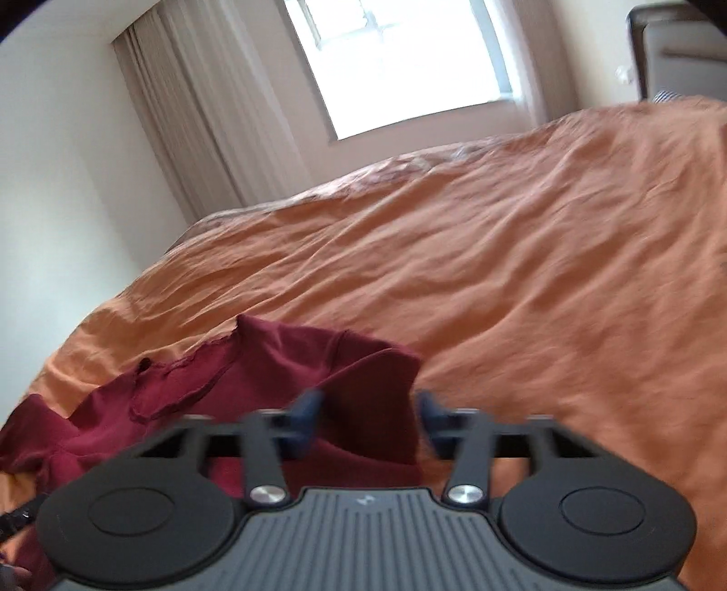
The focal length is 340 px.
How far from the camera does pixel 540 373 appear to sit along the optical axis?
0.593 ft

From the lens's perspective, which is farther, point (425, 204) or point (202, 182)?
point (202, 182)

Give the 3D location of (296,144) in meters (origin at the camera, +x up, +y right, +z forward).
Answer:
(1.303, -0.545, 2.268)

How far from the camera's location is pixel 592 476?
51 millimetres

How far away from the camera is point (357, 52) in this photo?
6.696ft

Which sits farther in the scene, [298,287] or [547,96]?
[547,96]

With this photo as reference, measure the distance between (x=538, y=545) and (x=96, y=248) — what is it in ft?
7.728

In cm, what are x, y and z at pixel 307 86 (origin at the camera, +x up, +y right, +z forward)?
(168.6, -45.1, 201.4)

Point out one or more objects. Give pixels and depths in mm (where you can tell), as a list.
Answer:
- dark headboard (673, 50)
- bright window (409, 64)
- orange bed cover (500, 273): 266 mm

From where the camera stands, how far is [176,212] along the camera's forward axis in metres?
2.366

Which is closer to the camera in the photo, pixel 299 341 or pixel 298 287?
pixel 299 341

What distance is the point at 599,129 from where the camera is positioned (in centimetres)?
39.3

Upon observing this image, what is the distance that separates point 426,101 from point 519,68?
807 millimetres

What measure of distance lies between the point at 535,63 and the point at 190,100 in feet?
8.396

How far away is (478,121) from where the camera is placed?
209.3cm

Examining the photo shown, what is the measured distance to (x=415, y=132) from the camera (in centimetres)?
219.3

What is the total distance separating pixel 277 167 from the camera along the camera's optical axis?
2288 millimetres

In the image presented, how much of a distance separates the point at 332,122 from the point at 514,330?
8.091 feet
